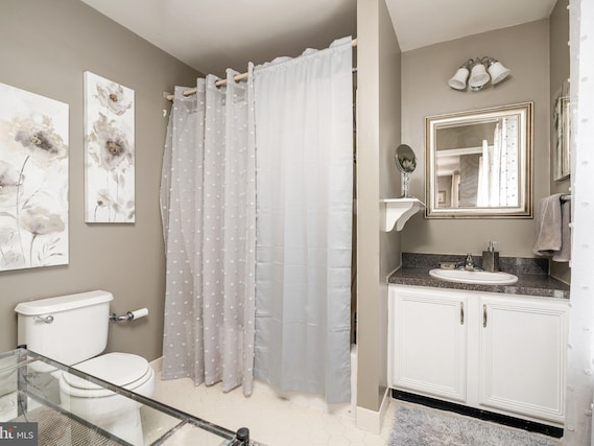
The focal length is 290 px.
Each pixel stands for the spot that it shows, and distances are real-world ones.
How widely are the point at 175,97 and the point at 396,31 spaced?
1.77 meters

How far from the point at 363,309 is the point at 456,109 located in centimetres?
173

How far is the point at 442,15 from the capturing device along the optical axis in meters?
1.97

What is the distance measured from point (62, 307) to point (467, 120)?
2936 millimetres

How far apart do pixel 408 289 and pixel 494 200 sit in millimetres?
1013

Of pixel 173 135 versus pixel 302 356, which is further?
pixel 173 135

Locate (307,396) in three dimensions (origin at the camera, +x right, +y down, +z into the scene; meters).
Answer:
(0.07, 1.14, 1.91)

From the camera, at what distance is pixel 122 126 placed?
206 centimetres

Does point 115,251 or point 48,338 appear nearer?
point 48,338

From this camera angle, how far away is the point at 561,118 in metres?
1.75

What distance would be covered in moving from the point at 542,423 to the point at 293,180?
78.2 inches

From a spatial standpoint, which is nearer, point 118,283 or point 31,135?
point 31,135

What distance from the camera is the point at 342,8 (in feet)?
6.10

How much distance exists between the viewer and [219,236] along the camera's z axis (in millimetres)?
2146

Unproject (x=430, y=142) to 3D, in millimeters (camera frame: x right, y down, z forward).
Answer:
(1081, -650, 2328)

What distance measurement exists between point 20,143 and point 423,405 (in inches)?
111

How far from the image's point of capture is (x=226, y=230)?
80.6 inches

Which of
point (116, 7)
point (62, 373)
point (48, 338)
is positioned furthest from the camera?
point (116, 7)

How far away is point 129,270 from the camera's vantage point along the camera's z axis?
2137 millimetres

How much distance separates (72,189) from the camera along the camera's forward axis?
5.89 ft

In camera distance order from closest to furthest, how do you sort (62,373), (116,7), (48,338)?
1. (62,373)
2. (48,338)
3. (116,7)

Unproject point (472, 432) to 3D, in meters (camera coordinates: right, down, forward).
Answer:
(1.00, 1.19, 1.64)

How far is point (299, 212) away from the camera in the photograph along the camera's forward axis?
187 cm
